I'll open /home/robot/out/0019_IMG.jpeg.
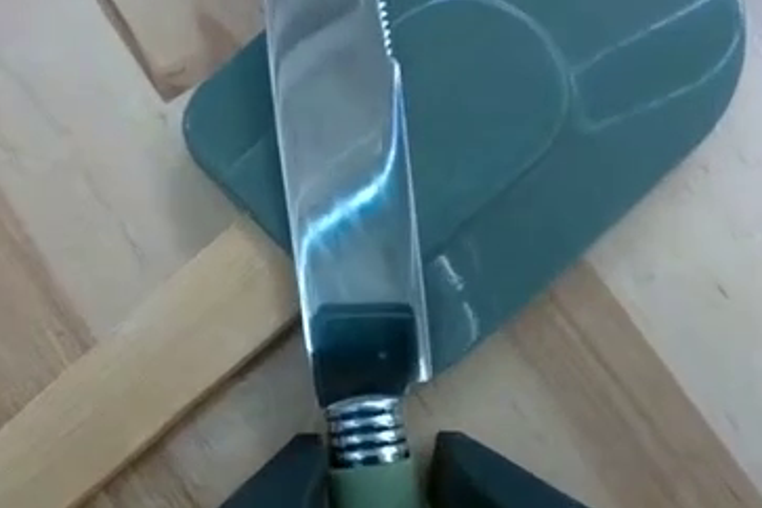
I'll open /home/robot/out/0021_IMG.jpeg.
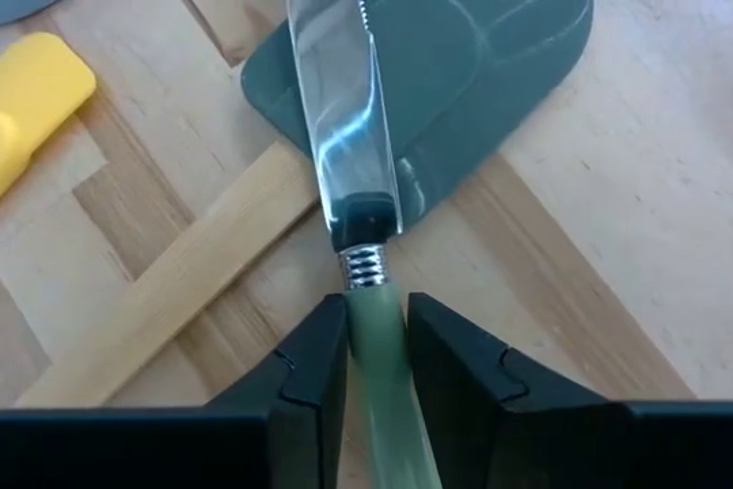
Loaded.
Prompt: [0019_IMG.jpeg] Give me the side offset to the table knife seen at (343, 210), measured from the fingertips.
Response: 9 mm to the left

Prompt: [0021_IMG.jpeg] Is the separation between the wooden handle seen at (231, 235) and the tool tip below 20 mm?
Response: no

